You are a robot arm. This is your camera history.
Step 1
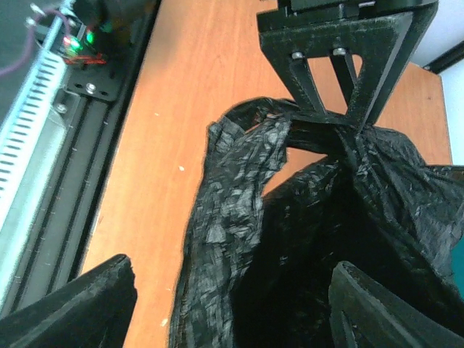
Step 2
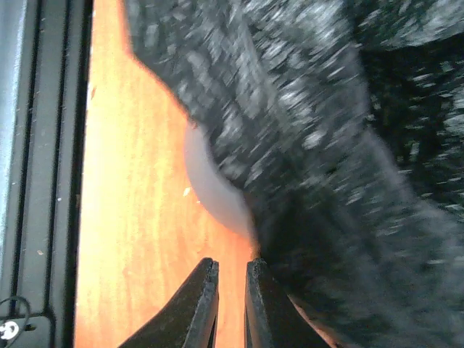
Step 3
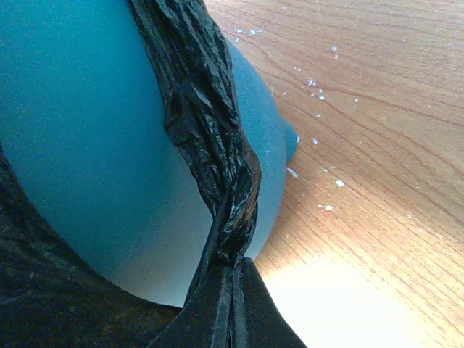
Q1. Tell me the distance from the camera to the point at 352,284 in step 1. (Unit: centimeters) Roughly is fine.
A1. 8 centimetres

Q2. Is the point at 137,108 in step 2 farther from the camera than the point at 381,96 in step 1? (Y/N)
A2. Y

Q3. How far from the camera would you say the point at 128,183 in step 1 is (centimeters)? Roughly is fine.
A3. 40 centimetres

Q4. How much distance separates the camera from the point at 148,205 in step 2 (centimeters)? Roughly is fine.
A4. 33 centimetres

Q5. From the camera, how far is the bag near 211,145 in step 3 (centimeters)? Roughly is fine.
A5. 9 centimetres

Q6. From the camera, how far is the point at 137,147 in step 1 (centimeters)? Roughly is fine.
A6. 42 centimetres

